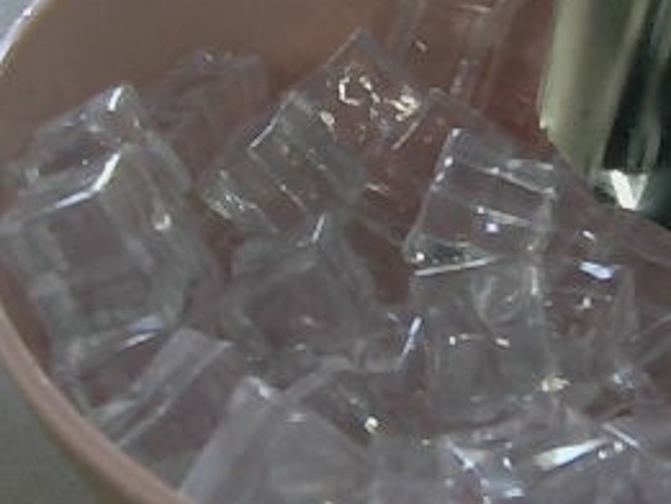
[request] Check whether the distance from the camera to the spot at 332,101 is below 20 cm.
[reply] no
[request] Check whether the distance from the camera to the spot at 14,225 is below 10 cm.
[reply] no
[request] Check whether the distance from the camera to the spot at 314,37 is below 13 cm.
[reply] no
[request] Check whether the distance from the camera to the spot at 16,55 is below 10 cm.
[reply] no
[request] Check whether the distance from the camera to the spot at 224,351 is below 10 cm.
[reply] no
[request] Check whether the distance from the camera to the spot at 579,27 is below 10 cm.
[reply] no
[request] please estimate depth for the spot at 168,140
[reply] 23.6 cm
